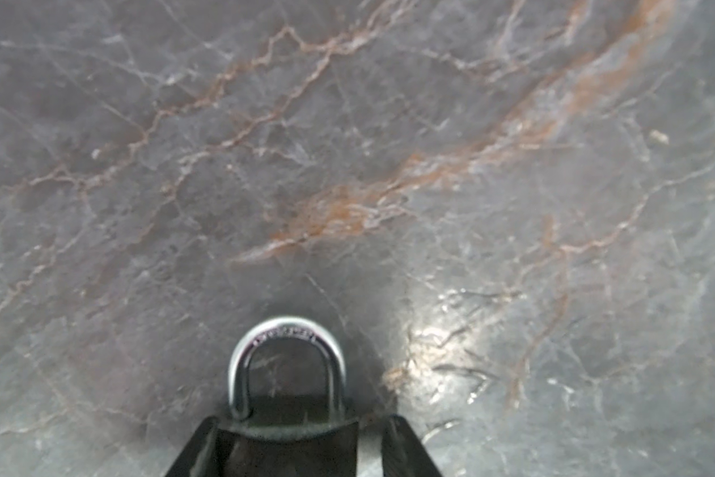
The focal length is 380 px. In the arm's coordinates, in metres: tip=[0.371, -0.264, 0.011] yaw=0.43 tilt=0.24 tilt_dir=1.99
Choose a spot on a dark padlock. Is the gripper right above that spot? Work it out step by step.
Dark padlock: at (290, 476)
Spot straight below the gripper: (298, 444)
Gap right in the picture ≈ -0.003 m
Gap up in the picture ≈ 0.001 m
Picture right, in the arm's axes = (cos(yaw), sin(yaw)) = (cos(0.43), sin(0.43)) = (0.909, 0.417)
Picture up, in the arm's axes = (-sin(yaw), cos(yaw)) = (-0.417, 0.909)
Move = gap right * picture right + gap up * picture up = -0.003 * (0.909, 0.417) + 0.001 * (-0.417, 0.909) = (-0.003, 0.000) m
Goal = tip + move = (0.371, -0.264) + (-0.003, 0.000) = (0.368, -0.264) m
Length of the move = sqrt((-0.003)^2 + 0.000^2) = 0.003 m
Lined up (within 0.02 m)? 0.003 < 0.02, so yes
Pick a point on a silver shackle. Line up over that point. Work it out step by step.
Silver shackle: at (285, 344)
Spot straight below the gripper: (298, 444)
Gap right in the picture ≈ -0.003 m
Gap up in the picture ≈ 0.024 m
Picture right, in the arm's axes = (cos(yaw), sin(yaw)) = (cos(0.43), sin(0.43)) = (0.909, 0.417)
Picture up, in the arm's axes = (-sin(yaw), cos(yaw)) = (-0.417, 0.909)
Move = gap right * picture right + gap up * picture up = -0.003 * (0.909, 0.417) + 0.024 * (-0.417, 0.909) = (-0.013, 0.021) m
Goal = tip + move = (0.371, -0.264) + (-0.013, 0.021) = (0.358, -0.243) m
Length of the move = sqrt((-0.013)^2 + 0.021^2) = 0.025 m
Lined up before moving (within 0.02 m)? 0.025 >= 0.02, so no
